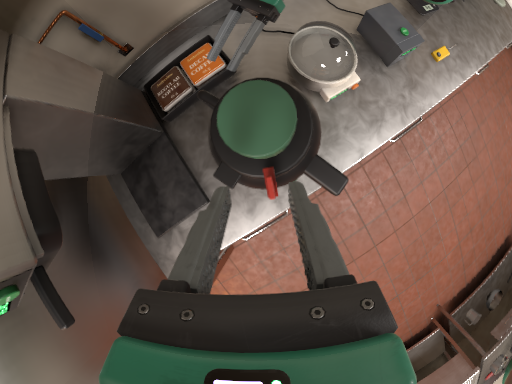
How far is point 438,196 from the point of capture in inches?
52.35

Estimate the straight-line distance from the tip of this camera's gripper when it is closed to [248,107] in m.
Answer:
0.09

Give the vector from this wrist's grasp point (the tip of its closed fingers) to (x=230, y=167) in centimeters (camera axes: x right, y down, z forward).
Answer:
(-3.3, -3.0, 8.2)

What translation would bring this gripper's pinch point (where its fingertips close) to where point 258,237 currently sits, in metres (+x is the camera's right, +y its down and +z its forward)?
(0.016, 0.330, 1.374)

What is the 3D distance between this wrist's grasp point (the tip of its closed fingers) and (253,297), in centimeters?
11.4

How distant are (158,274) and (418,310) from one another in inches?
88.62

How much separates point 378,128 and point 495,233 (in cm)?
244.9

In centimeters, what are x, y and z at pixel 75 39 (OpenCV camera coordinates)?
(-44.7, -37.7, 29.7)

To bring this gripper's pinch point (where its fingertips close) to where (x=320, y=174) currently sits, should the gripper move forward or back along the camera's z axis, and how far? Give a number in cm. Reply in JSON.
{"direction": "forward", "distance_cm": 10.6}

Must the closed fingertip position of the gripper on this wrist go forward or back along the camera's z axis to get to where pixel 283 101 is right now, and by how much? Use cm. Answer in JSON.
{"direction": "forward", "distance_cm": 2.5}

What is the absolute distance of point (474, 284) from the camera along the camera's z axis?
132.8cm

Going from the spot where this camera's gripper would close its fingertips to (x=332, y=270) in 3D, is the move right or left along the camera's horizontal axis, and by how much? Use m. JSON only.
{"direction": "right", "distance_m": 0.027}

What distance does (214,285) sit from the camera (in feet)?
5.36

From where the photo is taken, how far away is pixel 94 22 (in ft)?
0.97

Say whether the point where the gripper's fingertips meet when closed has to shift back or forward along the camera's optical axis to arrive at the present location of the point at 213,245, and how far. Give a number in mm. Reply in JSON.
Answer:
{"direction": "back", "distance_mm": 63}

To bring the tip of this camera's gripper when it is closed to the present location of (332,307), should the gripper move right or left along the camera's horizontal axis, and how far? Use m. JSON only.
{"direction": "right", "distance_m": 0.019}

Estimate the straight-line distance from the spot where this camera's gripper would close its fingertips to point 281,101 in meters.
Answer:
0.10

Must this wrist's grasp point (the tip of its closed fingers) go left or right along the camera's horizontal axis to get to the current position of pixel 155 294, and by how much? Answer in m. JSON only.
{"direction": "left", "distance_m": 0.036}

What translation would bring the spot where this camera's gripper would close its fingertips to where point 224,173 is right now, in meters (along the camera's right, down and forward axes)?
(-0.040, -0.023, 0.085)

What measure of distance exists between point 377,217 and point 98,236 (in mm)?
1661
